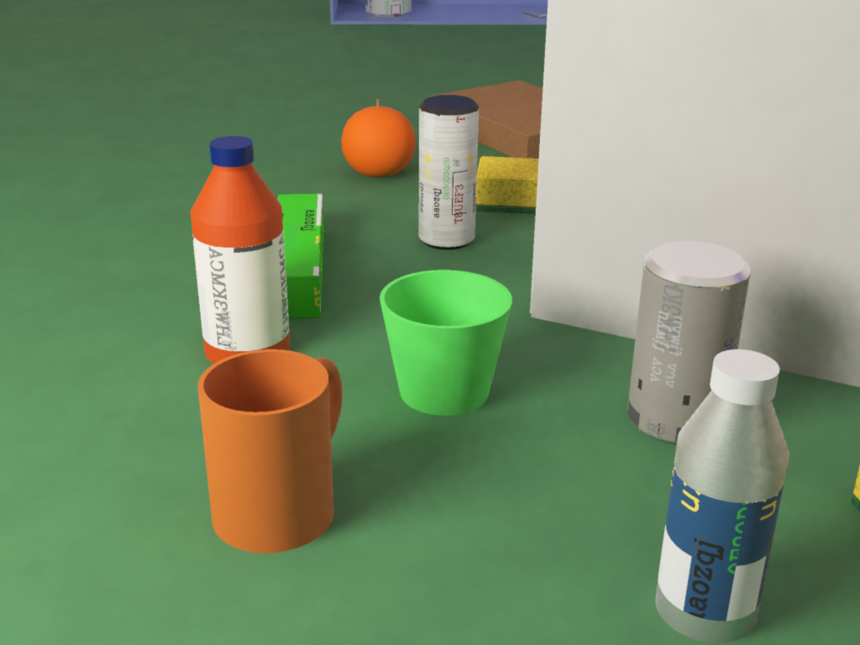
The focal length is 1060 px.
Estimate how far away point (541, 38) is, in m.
1.781
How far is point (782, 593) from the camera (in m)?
0.578
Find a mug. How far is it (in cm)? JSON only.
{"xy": [270, 449], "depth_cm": 57.3}
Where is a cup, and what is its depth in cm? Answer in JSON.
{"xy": [445, 353], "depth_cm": 70.1}
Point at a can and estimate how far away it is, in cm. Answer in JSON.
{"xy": [448, 170], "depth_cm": 95.0}
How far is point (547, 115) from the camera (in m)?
0.790
